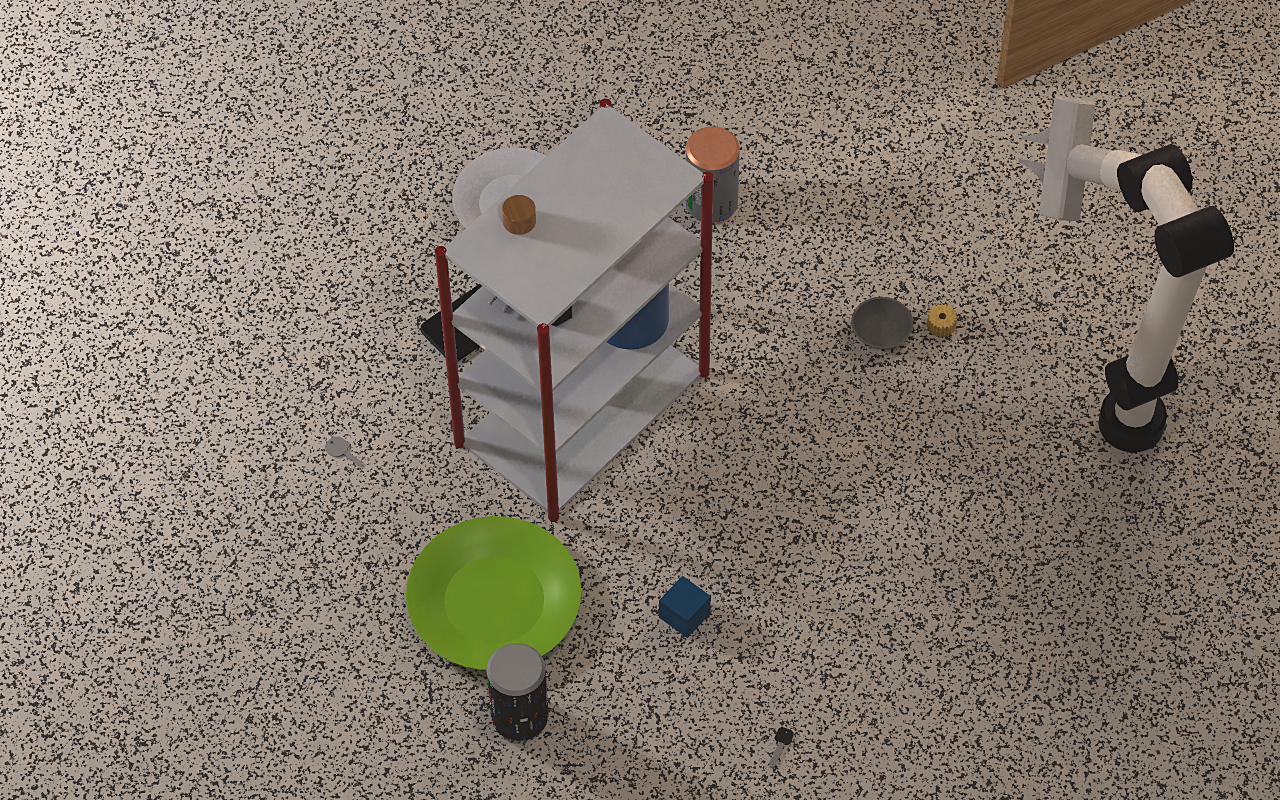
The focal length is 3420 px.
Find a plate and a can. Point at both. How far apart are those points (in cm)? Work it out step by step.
Plate: at (492, 589), depth ≈ 401.5 cm
Can: at (517, 691), depth ≈ 381.2 cm
Offset in the image plane ≈ 10.9 cm
Depth offset = 401.5 - 381.2 = 20.3 cm
Distance = √(offset in the image plane² + depth offset²) = √(10.9² + 20.3²) = 23.0 cm
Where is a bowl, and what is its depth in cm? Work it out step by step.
Location: (882, 322)
Edges: (851, 323), (912, 323)
Apparent size = 912 - 851 = 61 px
Actual size ≈ 7.5 cm
Depth = focal length · actual size / apparent size = 3420 · 7.5 / 61 = 420.5 cm
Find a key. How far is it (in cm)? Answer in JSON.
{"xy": [781, 741], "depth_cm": 390.9}
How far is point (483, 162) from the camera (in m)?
4.329
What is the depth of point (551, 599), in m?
4.003
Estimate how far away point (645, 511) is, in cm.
407.4
